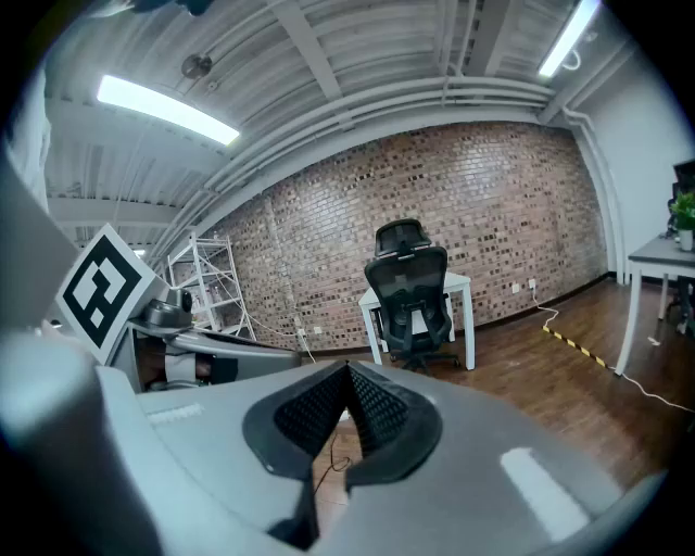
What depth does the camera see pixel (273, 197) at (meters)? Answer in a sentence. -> Seen from the camera, pixel (273, 197) lies at a depth of 1.89 metres.
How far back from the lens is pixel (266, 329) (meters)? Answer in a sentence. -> Pixel (266, 329) sits 2.17 metres from the camera.
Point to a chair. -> (409, 294)
